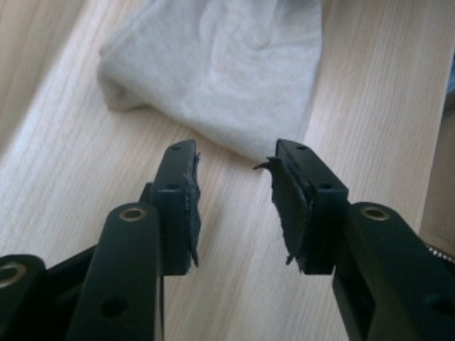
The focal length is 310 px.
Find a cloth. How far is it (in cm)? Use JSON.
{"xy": [209, 60], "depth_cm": 13.1}
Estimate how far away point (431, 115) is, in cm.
17.3
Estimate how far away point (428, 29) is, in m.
0.184
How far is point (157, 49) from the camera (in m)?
0.120
